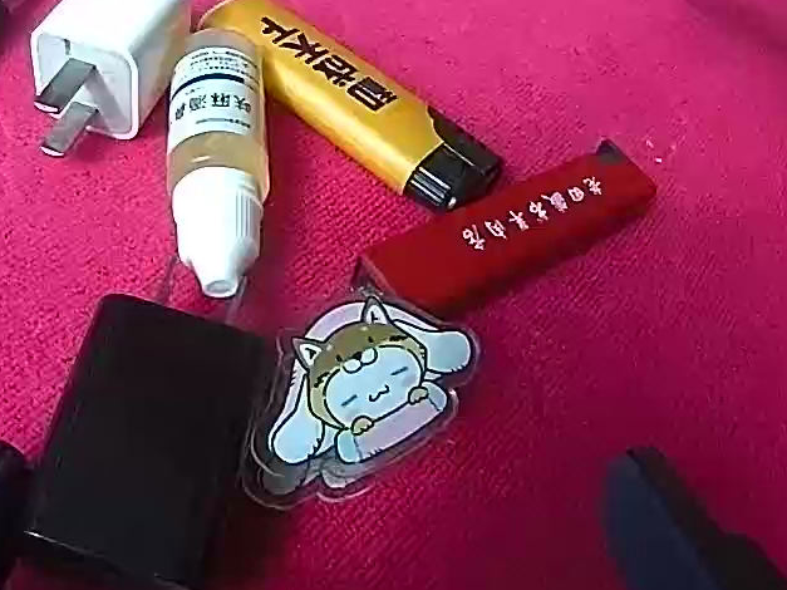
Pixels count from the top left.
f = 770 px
Tapping the white charger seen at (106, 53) on its right edge sends it which way, away from the centre or toward the centre of the image?
=> away from the centre
A puck slides from the white charger horizontally toward the right border of the image. Will it go over the image's central vertical line?
=> yes
